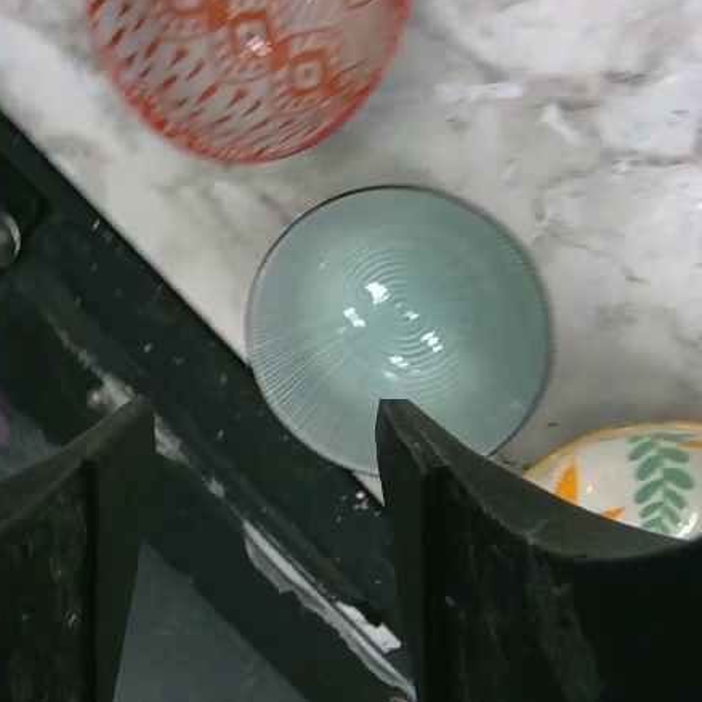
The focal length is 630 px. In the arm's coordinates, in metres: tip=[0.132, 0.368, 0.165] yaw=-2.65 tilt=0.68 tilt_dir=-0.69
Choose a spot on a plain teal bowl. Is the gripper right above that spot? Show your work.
Plain teal bowl: pixel (401, 329)
Where the gripper would land: (366, 291)
Error right in the image ≈ 0.016 m
Error up in the image ≈ -0.017 m
Image right, in the arm's axes = (cos(yaw), sin(yaw)) = (cos(-2.65), sin(-2.65)) = (-0.882, -0.472)
Image up, in the arm's axes = (-sin(yaw), cos(yaw)) = (0.472, -0.882)
Move = error right × image right + error up × image up = 0.016 × (-0.882, -0.472) + (-0.017) × (0.472, -0.882) = (-0.022, 0.007) m
Target = tip + move = (0.132, 0.368) + (-0.022, 0.007) = (0.110, 0.375) m
Length of the move = √((-0.022)² + 0.007²) = 0.023 m
Lined up (within 0.02 m)? 0.023 ≥ 0.02, so no
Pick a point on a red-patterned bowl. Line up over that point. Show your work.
Red-patterned bowl: pixel (244, 31)
Where the gripper would land: (366, 291)
Error right in the image ≈ -0.054 m
Error up in the image ≈ 0.108 m
Image right, in the arm's axes = (cos(yaw), sin(yaw)) = (cos(-2.65), sin(-2.65)) = (-0.882, -0.472)
Image up, in the arm's axes = (-sin(yaw), cos(yaw)) = (0.472, -0.882)
Move = error right × image right + error up × image up = -0.054 × (-0.882, -0.472) + 0.108 × (0.472, -0.882) = (0.099, -0.070) m
Target = tip + move = (0.132, 0.368) + (0.099, -0.070) = (0.231, 0.298) m
Length of the move = √(0.099² + (-0.070)²) = 0.121 m
Lined up before the move (within 0.02 m)? 0.121 ≥ 0.02, so no
